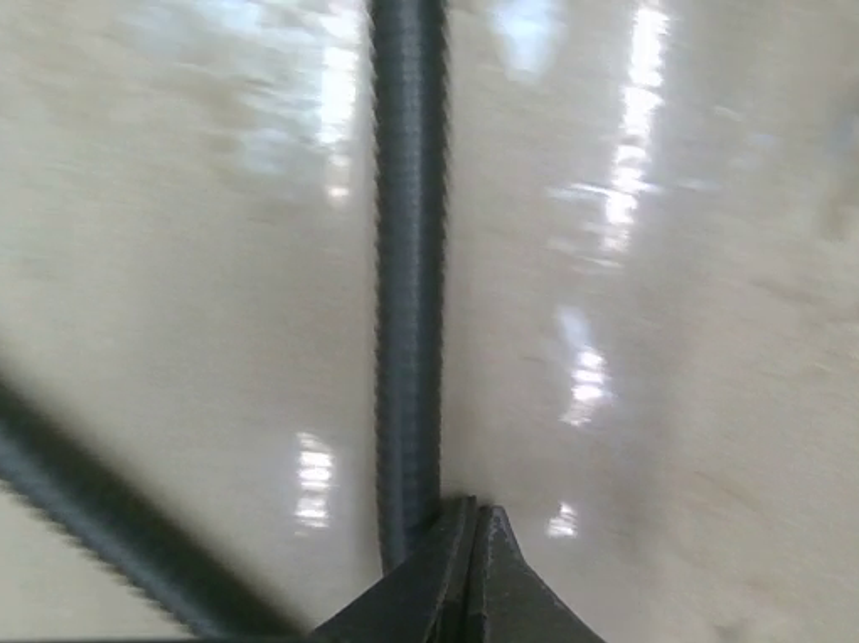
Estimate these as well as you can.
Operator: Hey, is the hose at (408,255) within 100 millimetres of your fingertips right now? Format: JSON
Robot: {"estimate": true}
